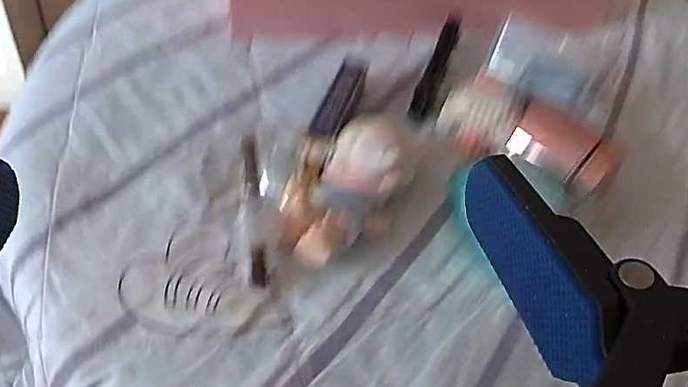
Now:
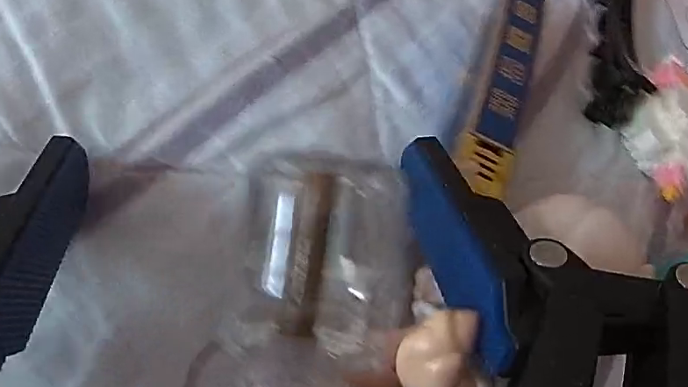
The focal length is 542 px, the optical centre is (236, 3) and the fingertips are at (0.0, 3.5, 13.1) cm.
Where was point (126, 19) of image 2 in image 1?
[141, 106]
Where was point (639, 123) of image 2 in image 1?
[442, 112]
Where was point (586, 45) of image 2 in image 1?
[419, 78]
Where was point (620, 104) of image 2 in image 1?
[437, 107]
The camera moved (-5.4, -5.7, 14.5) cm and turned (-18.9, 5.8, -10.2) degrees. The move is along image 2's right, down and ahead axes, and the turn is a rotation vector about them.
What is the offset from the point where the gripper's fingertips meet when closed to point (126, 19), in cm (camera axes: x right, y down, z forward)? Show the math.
Match in image 1: (141, 106)
Lens distortion: small
Without the rotation = (141, 106) rotated by (18.9, -5.8, 10.2) degrees = (82, -97)
Shift in y = -97 - 19 = -116 px
Pixels from centre = -97 - 3 = -100 px
Depth = (focal length * move down - pixels from centre * move ahead) / shift = (542 * (-5.7) - (-100) * 14.5) / (-116) = (-3089.4 - (-1450)) / (-116) = -1639.4 / (-116) = 14.1 cm
Right of the camera = (x - centre x) * depth / focal length = (126 - 236) * 14.1 / 542 = -2.9 cm
Down from the camera = (y - centre y) * depth / focal length = (19 - 3) * 14.1 / 542 = 0.4 cm
From the fingertips = (right, down, depth) - fingertips = (-2.9, 0.4, 14.1) - (0.0, 3.5, 13.1) = (-2.9, -3.1, 1.0) cm
Would closing now pinch that exact spot? no
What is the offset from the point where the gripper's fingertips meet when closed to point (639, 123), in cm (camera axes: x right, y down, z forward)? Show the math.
Match in image 1: (442, 112)
Lens distortion: too large to triangulate
Depth ≈ 13.8 cm
Right of the camera ≈ 13.2 cm
Down from the camera ≈ 3.9 cm
From the fingertips = (right, down, depth) - fingertips = (13.2, 3.9, 13.8) - (0.0, 3.5, 13.1) = (13.2, 0.4, 0.7) cm
Would closing now pinch that exact spot? no
